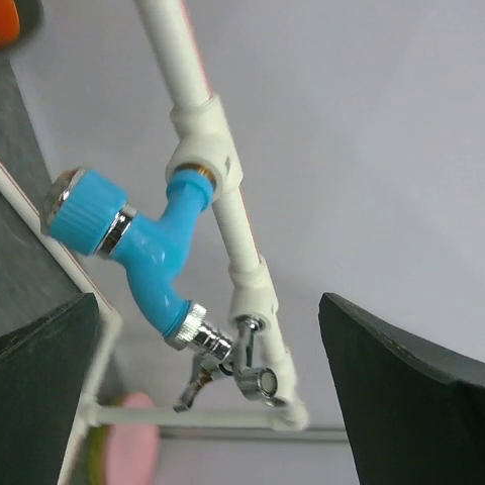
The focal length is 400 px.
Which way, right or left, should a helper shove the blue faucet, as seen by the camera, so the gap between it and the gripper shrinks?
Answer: Right
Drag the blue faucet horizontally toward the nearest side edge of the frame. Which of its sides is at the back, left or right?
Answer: Right
